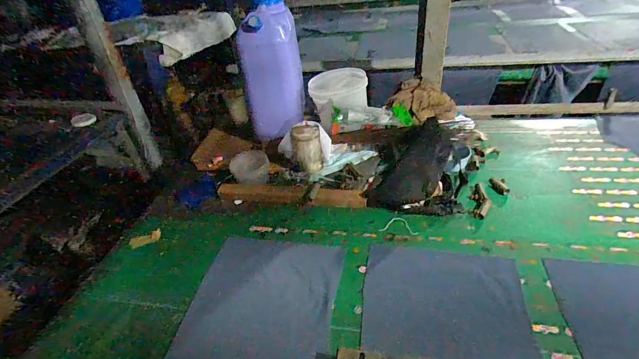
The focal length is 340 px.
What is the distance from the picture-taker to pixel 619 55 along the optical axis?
181.4 cm

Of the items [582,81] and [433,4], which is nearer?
[433,4]

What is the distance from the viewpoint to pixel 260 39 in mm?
1078

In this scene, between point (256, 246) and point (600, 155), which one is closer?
point (256, 246)

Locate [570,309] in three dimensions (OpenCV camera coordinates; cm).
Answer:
(48.6, 25.1, 65.5)

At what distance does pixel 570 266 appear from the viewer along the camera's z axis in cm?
73.4

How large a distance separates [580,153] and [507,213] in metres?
0.411

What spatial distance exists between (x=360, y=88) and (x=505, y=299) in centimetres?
82.2

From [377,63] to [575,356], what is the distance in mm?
1592

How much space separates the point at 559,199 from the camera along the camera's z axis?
0.915m

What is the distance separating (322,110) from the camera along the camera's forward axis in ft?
3.907

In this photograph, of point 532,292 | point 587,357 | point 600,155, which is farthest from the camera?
point 600,155

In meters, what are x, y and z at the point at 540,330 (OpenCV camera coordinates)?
(0.404, 0.276, 0.623)

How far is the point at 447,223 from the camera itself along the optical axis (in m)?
0.873

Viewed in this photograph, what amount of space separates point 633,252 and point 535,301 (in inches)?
11.38

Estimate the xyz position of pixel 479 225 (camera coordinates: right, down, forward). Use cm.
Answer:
(40.8, 11.7, 86.3)

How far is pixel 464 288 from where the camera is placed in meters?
0.708

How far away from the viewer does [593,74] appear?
5.817ft

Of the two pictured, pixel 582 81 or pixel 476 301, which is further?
pixel 582 81

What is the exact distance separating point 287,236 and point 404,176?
0.386 meters

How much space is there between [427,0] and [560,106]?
70.8cm

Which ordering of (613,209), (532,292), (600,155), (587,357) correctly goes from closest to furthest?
1. (587,357)
2. (532,292)
3. (613,209)
4. (600,155)

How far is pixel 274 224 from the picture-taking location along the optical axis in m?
0.936
